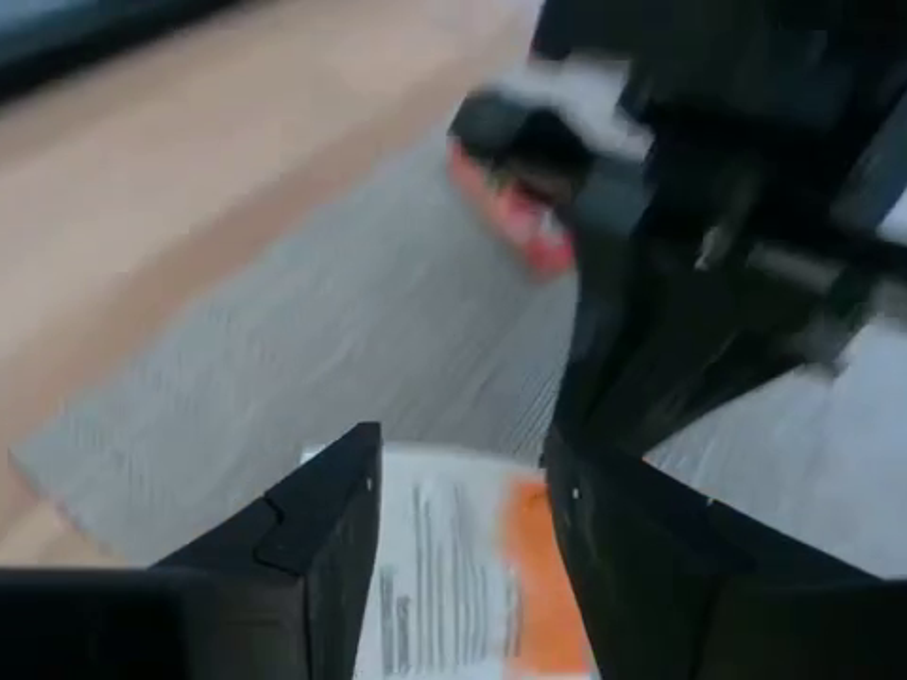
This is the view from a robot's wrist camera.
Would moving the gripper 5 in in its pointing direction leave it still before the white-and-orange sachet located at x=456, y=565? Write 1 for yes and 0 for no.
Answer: 0
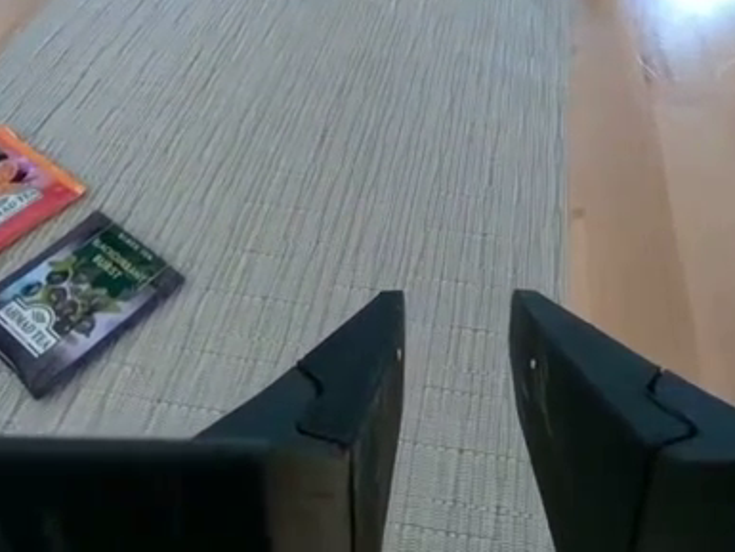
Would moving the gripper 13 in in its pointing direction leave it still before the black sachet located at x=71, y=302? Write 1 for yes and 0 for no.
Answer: 0
